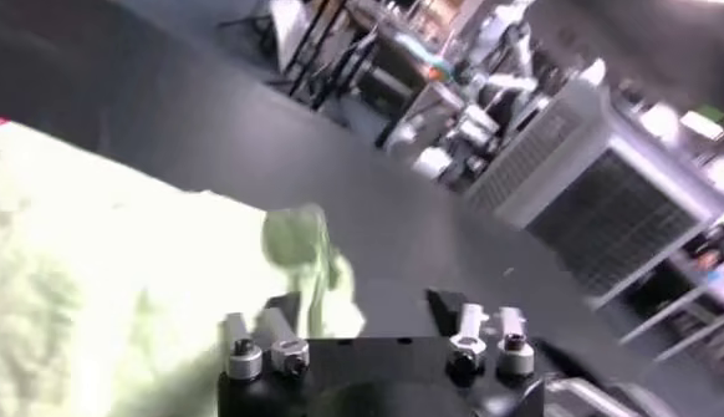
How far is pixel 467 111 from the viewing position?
65.93 inches

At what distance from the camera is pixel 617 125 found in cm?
123.3

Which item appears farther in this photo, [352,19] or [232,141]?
[352,19]

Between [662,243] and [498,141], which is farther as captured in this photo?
[498,141]

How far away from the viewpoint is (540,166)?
1.398 meters

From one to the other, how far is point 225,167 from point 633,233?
138.6 centimetres

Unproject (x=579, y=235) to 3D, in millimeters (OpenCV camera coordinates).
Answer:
(724, 91, 1381)

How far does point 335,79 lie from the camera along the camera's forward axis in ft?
7.447

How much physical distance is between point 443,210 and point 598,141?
81.3 cm

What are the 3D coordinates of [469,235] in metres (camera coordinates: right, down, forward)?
(0.176, 0.045, 0.676)

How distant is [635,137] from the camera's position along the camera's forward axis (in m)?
1.260

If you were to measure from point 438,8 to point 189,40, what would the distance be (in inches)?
200.22

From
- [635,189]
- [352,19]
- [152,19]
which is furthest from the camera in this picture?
[152,19]

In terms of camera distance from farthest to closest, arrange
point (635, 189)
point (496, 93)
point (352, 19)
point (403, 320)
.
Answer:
point (496, 93)
point (352, 19)
point (635, 189)
point (403, 320)

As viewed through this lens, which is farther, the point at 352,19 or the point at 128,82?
the point at 352,19

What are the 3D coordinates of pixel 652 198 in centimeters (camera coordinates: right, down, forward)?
(90.1, -3.1, 128.4)

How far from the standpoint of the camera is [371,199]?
555 millimetres

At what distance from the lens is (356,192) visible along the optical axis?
542 mm

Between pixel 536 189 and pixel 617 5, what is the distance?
6630 millimetres

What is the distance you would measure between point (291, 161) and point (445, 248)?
251 mm

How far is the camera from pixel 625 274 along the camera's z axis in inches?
55.62

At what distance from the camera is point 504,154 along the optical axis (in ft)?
5.380

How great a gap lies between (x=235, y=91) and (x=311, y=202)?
0.665 feet
